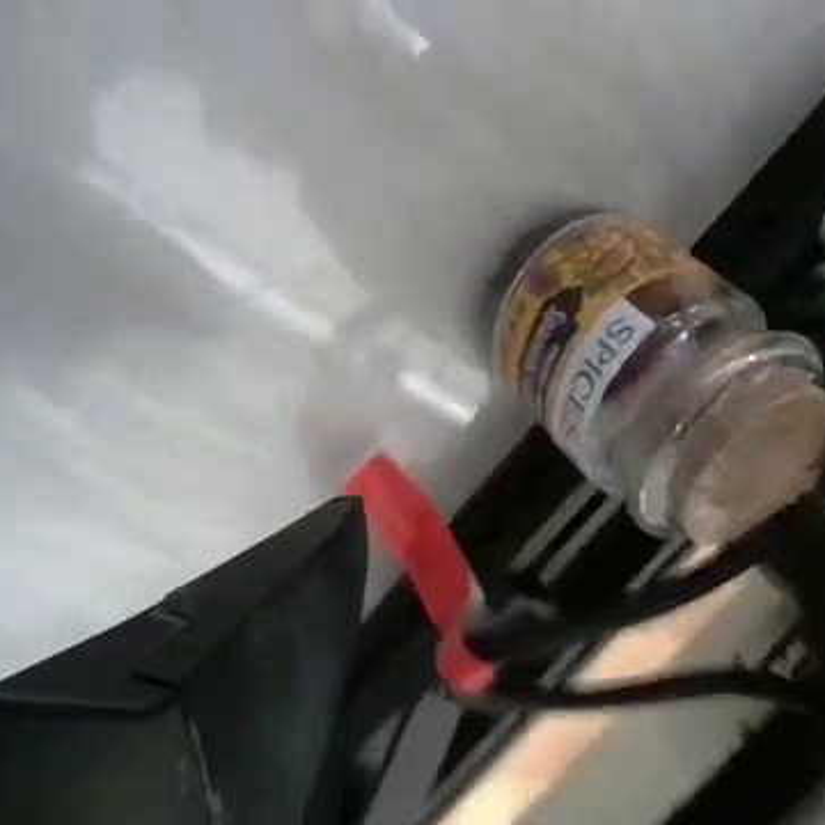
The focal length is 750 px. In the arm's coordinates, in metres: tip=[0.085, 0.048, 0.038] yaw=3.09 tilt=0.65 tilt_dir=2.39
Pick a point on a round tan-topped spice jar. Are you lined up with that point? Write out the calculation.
Round tan-topped spice jar: at (656, 370)
Where the gripper would land, going straight down: (452, 353)
Error right in the image ~ 0.016 m
Error up in the image ~ 0.018 m (measured parallel to the ground, though from here the point appears below the landing spot)
Image right, in the arm's axes = (cos(yaw), sin(yaw)) = (cos(3.09), sin(3.09)) = (-0.999, 0.052)
Image up, in the arm's axes = (-sin(yaw), cos(yaw)) = (-0.052, -0.999)
Move = error right * image right + error up * image up = 0.016 * (-0.999, 0.052) + 0.018 * (-0.052, -0.999) = (-0.017, -0.017) m
New position = tip + move = (0.085, 0.048) + (-0.017, -0.017) = (0.068, 0.031) m
Length of the move = sqrt((-0.017)**2 + (-0.017)**2) = 0.024 m
Lined up (within 0.02 m)? 0.024 >= 0.02, so no
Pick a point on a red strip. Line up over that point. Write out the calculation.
Red strip: at (418, 562)
Where the gripper would land, going straight down: (452, 353)
Error right in the image ~ -0.020 m
Error up in the image ~ -0.024 m
Image right, in the arm's axes = (cos(yaw), sin(yaw)) = (cos(3.09), sin(3.09)) = (-0.999, 0.052)
Image up, in the arm's axes = (-sin(yaw), cos(yaw)) = (-0.052, -0.999)
Move = error right * image right + error up * image up = -0.020 * (-0.999, 0.052) + (-0.024) * (-0.052, -0.999) = (0.021, 0.023) m
New position = tip + move = (0.085, 0.048) + (0.021, 0.023) = (0.106, 0.071) m
Length of the move = sqrt(0.021**2 + 0.023**2) = 0.031 m
Lined up before moving (within 0.02 m)? 0.031 >= 0.02, so no
